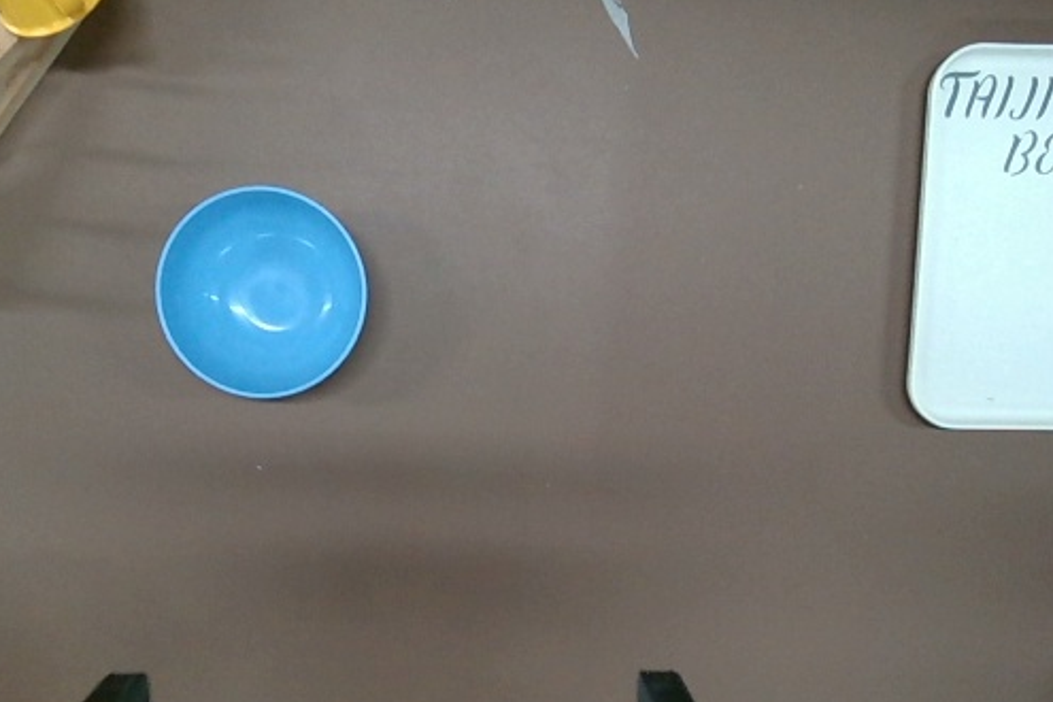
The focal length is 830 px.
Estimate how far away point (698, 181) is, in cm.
57.0
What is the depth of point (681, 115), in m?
0.566
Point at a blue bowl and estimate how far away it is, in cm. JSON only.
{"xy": [260, 288], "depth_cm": 56.1}
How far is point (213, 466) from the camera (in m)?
0.589
